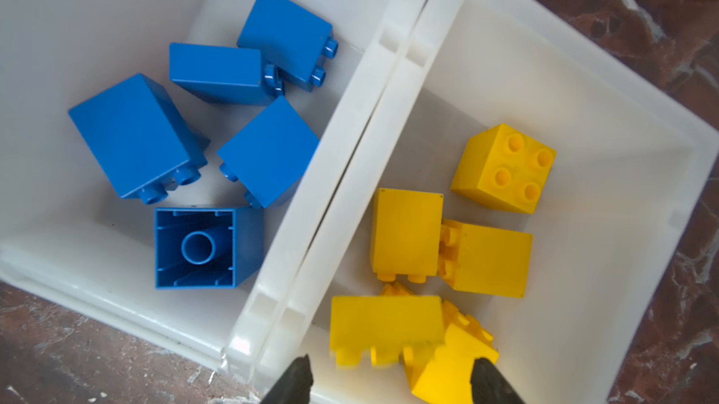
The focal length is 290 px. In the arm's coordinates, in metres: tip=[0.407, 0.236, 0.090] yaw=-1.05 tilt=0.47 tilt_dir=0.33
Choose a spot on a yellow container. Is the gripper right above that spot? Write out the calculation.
Yellow container: pixel (585, 105)
Where the gripper would land: (381, 354)
Gap right in the image ≈ 0.083 m
Gap up in the image ≈ 0.088 m
Image right, in the arm's axes = (cos(yaw), sin(yaw)) = (cos(-1.05), sin(-1.05)) = (0.498, -0.867)
Image up, in the arm's axes = (-sin(yaw), cos(yaw)) = (0.867, 0.498)
Move = gap right × image right + gap up × image up = 0.083 × (0.498, -0.867) + 0.088 × (0.867, 0.498) = (0.118, -0.028) m
Goal = tip + move = (0.407, 0.236) + (0.118, -0.028) = (0.525, 0.208) m
Distance to move = √(0.118² + (-0.028)²) = 0.121 m
Lined up (within 0.02 m)? 0.121 ≥ 0.02, so no
